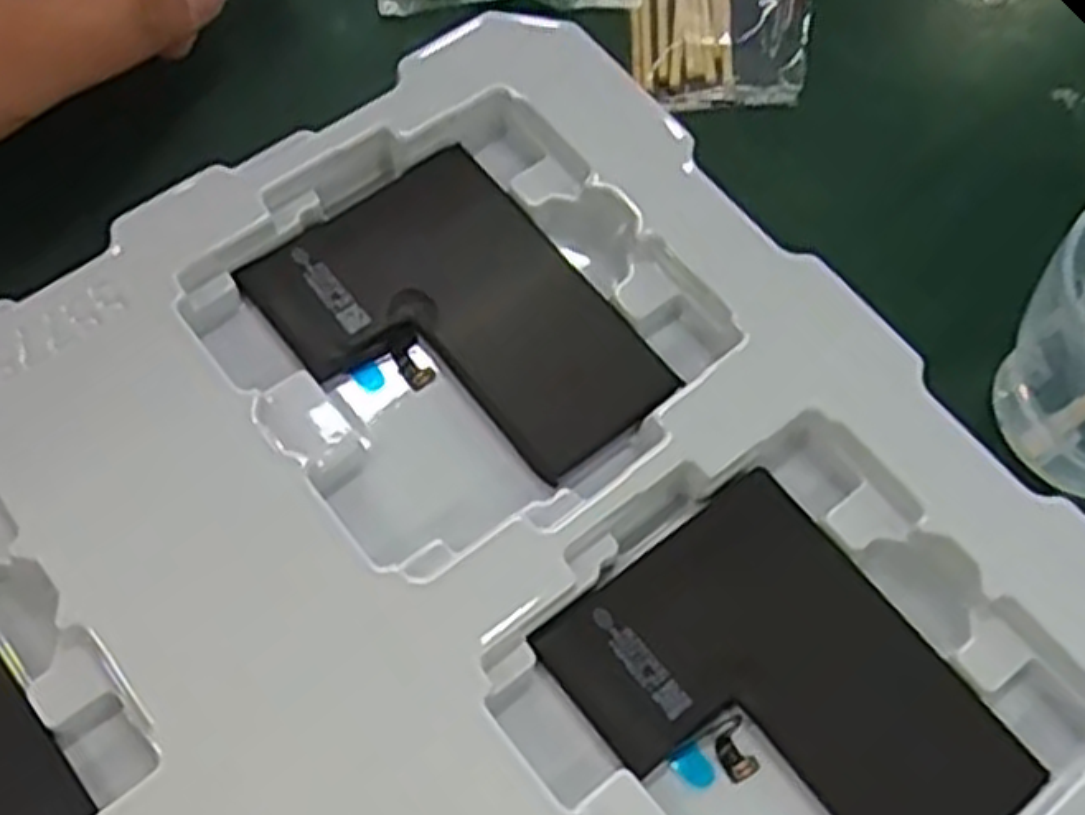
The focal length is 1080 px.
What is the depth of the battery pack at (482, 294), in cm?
22.8
